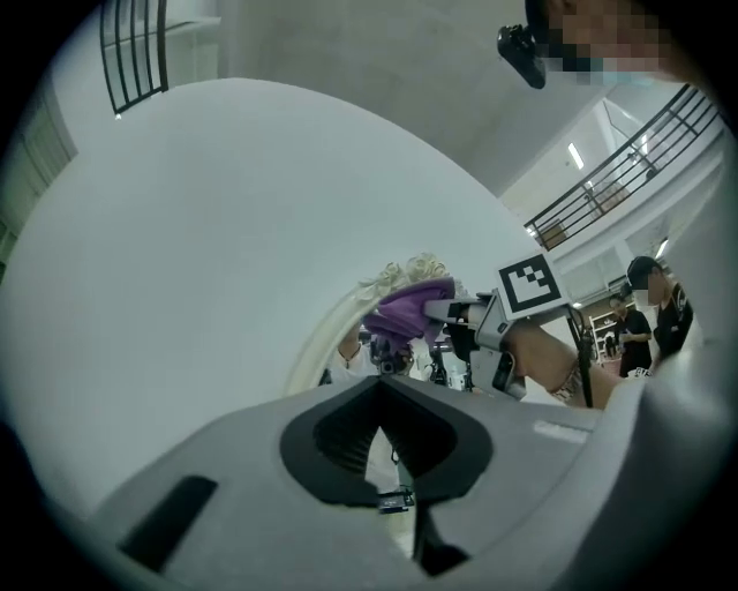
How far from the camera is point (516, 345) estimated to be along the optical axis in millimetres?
158

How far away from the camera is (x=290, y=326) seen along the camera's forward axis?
0.245m

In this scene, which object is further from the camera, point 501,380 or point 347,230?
point 347,230

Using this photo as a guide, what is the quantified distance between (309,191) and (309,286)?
252 millimetres

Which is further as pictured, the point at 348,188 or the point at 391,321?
the point at 348,188

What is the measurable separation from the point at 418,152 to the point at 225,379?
3.780ft

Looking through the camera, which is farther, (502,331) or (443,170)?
(443,170)

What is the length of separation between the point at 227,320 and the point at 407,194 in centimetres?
56.6

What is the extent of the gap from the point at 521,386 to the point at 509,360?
1.91 inches

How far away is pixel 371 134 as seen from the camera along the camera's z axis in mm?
674

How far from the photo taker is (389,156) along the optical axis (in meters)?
0.606

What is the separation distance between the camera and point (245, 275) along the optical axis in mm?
246

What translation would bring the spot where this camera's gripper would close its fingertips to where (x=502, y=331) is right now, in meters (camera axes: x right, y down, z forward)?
(0.122, -0.015, 0.042)

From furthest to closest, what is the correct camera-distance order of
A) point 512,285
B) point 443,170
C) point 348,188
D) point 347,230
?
point 443,170
point 348,188
point 347,230
point 512,285

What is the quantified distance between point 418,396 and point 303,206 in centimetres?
39.5

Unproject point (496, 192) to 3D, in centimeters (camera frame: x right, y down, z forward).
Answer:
(310.1, -255.8, 349.7)

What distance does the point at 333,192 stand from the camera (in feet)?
1.279

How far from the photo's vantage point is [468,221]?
2.020 feet

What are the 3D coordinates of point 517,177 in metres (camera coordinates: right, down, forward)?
(3.406, -2.760, 2.970)

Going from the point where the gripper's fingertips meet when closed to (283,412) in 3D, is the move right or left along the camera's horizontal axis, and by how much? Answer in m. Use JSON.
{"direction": "left", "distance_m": 0.048}

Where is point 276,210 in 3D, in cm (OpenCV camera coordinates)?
(-19.7, -17.0, 31.2)

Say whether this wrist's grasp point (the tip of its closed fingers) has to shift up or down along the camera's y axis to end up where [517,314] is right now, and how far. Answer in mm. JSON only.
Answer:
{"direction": "up", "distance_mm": 34}

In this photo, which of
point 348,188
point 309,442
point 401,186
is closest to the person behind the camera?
point 309,442

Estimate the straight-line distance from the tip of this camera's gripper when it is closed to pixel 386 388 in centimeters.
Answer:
1.6

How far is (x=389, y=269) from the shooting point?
32.0cm

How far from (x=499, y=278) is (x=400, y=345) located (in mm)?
203

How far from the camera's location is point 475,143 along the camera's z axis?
9.531 ft
